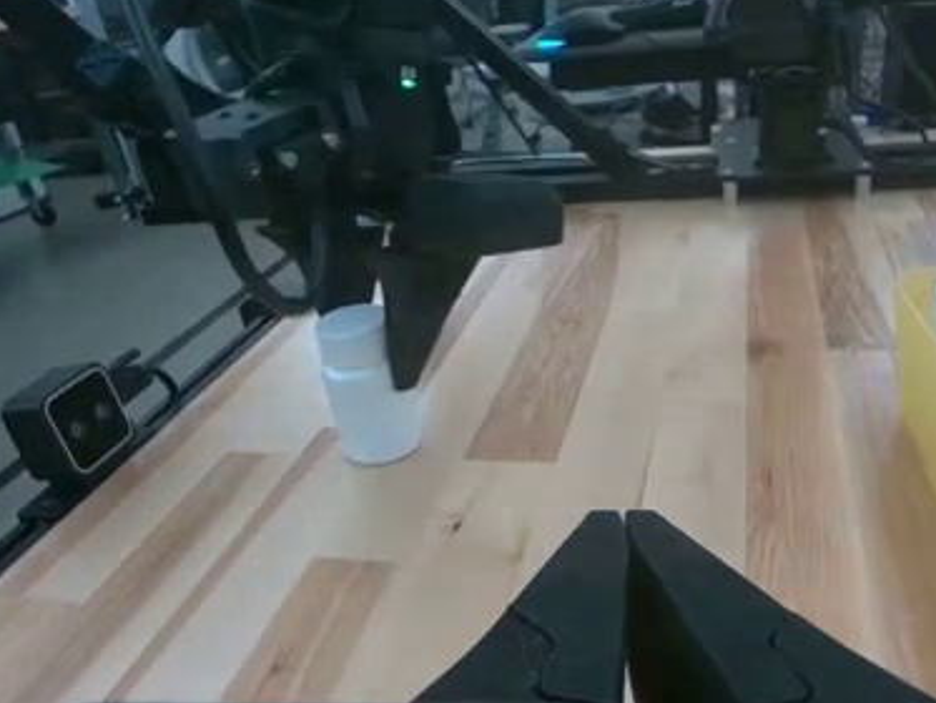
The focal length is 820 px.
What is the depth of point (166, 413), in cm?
46.7
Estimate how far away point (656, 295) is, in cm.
54.1
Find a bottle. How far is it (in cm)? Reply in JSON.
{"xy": [377, 413], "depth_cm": 38.6}
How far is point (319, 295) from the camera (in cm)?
37.5
